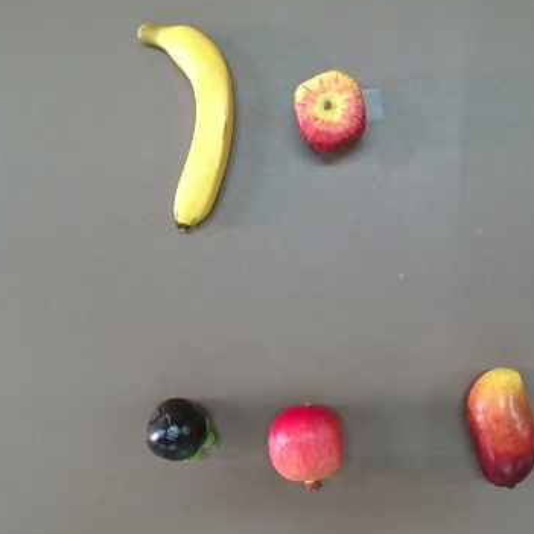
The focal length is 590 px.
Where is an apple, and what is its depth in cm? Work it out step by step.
Location: (329, 102)
Edge pixels: (319, 75), (342, 145)
Size in the image = √((342 - 319)² + (145 - 75)²) = 74 px
Actual size ≈ 6.3 cm
Depth = focal length × actual size / size in the image = 590 × 6.3 / 74 = 50.2 cm
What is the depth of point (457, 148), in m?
0.575
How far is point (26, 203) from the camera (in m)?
0.593
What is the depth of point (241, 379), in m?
0.621
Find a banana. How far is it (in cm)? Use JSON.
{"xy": [187, 46], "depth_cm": 53.6}
